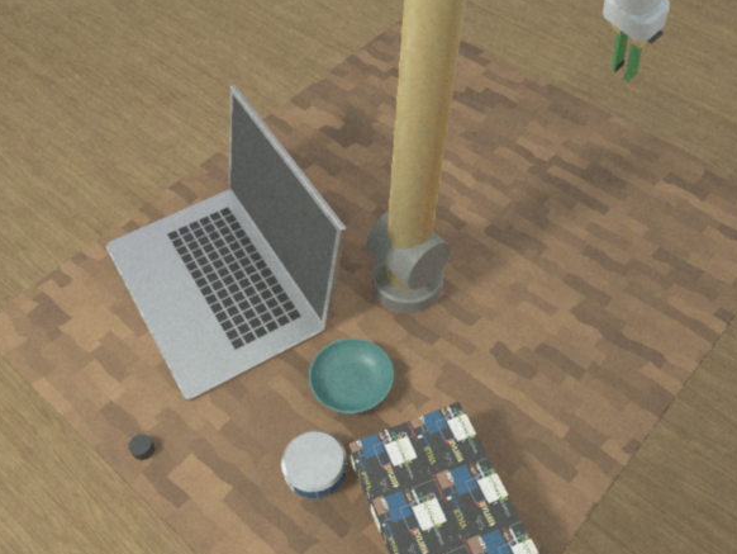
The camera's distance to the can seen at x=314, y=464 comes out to 0.98 meters.
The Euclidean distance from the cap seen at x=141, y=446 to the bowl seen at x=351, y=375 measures 0.30 meters.
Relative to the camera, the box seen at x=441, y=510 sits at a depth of 0.91 meters.
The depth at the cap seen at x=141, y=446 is 1.02 meters.
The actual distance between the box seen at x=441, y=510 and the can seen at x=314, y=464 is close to 0.18 meters.
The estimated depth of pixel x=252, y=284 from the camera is 1.19 meters.
